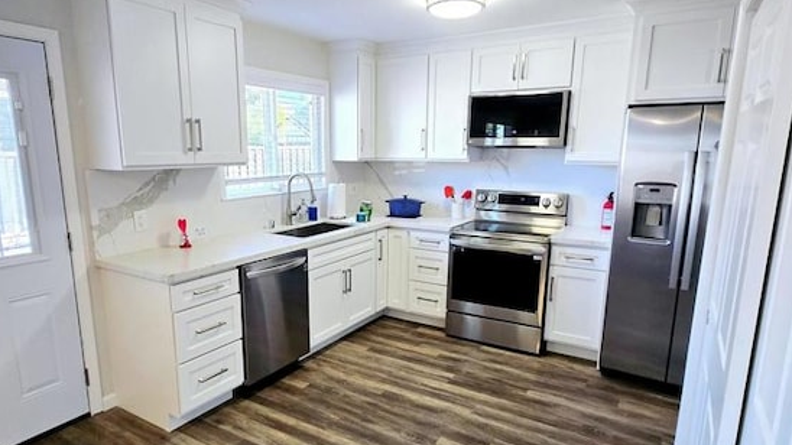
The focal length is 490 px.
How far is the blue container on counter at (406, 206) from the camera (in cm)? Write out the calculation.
Edge pixels: (386, 204), (422, 204)
Real size ~ 33.8 cm
Size in the image = 422 - 386 = 36 px
Distance from the camera = focal length * real size / size in the image = 490 * 33.8 / 36 = 460.1 cm
